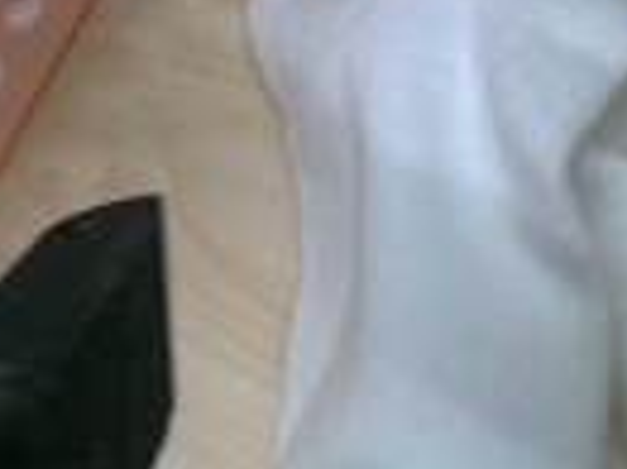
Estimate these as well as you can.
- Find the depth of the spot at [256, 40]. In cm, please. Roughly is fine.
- about 20 cm
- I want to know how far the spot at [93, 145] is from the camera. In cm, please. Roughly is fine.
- about 21 cm
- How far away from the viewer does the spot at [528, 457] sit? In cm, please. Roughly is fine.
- about 14 cm
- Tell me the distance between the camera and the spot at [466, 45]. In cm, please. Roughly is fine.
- about 16 cm
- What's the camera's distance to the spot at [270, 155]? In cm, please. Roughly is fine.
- about 20 cm
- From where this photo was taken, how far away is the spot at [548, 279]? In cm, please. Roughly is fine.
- about 14 cm
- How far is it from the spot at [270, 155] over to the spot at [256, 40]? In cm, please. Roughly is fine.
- about 2 cm
